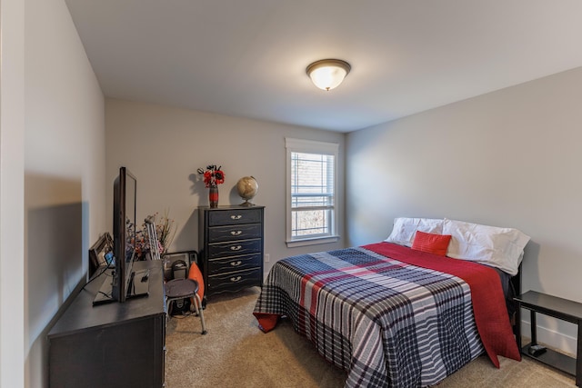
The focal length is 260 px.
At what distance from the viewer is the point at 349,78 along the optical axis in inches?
95.4

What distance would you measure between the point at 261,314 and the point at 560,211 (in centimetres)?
290

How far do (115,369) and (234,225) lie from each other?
2.09 metres

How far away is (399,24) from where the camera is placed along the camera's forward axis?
5.40 ft

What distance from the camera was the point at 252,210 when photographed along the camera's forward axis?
3.32 m

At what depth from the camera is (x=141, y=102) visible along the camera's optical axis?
307 centimetres

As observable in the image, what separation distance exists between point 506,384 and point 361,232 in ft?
8.75

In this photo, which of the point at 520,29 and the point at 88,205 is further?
the point at 88,205

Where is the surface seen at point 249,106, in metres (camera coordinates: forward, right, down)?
(3.21, -0.52, -1.09)

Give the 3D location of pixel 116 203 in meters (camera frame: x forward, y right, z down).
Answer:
(1.33, -0.90, 0.05)

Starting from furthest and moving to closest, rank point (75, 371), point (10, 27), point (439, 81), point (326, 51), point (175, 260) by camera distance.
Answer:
point (175, 260) → point (439, 81) → point (326, 51) → point (75, 371) → point (10, 27)

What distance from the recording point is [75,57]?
1703 millimetres

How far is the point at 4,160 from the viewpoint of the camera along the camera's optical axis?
1.97ft

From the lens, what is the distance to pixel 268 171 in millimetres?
3928

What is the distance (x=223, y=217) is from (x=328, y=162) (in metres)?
2.24

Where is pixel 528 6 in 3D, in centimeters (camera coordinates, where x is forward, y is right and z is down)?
(148, 136, -107)

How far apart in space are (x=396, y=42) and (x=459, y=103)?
173cm

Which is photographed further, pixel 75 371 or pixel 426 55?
pixel 426 55

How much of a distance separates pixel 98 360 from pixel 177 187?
7.91 ft

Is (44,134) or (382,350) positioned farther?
(382,350)

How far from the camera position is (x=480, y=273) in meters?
2.21

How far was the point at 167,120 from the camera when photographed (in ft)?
10.6

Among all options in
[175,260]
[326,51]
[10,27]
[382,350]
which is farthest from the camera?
[175,260]
